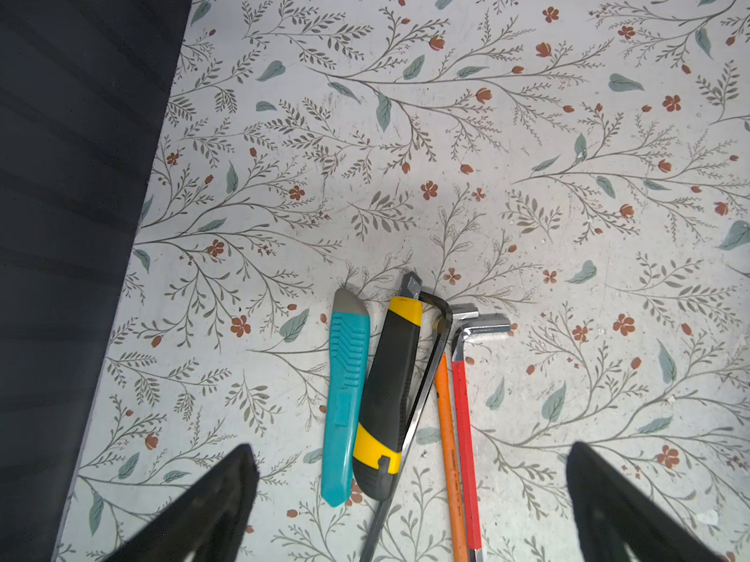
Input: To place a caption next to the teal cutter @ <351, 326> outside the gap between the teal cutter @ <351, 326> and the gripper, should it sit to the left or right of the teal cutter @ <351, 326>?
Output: Left
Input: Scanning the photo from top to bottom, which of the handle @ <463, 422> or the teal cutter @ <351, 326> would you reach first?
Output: The teal cutter
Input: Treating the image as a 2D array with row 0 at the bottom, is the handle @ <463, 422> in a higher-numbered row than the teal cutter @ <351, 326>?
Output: No
